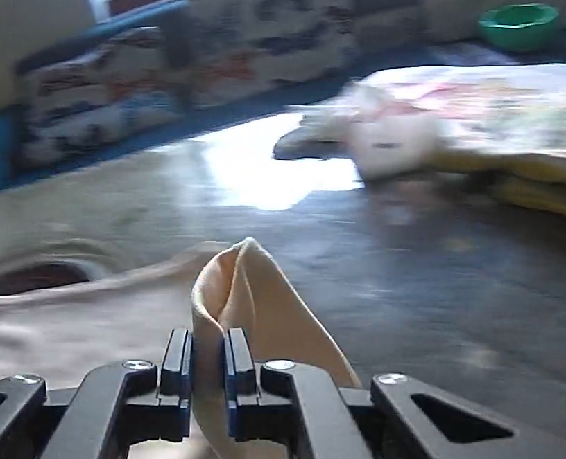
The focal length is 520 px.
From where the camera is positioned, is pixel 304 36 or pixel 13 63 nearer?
pixel 304 36

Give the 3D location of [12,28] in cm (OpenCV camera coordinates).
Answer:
(-115.0, -88.4, 188.8)

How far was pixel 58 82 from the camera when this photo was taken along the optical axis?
1.813 metres

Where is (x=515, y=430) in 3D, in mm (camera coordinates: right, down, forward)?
(38, 31, 72)

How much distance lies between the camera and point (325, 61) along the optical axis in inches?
68.97

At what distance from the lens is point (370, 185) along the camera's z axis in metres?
0.457

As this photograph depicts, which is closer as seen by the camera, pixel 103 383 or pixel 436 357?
pixel 103 383

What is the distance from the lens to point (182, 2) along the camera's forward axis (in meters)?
1.777

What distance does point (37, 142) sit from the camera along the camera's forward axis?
5.683 feet

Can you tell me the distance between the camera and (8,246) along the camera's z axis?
545 millimetres

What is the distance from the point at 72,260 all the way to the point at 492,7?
1710mm

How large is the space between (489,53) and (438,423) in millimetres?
1673

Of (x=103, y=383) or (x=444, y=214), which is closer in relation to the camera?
(x=103, y=383)

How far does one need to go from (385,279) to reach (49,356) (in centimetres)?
25.8

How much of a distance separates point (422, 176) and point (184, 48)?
159.9 centimetres

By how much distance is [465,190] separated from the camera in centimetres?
41.1

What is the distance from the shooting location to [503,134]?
42.3 cm
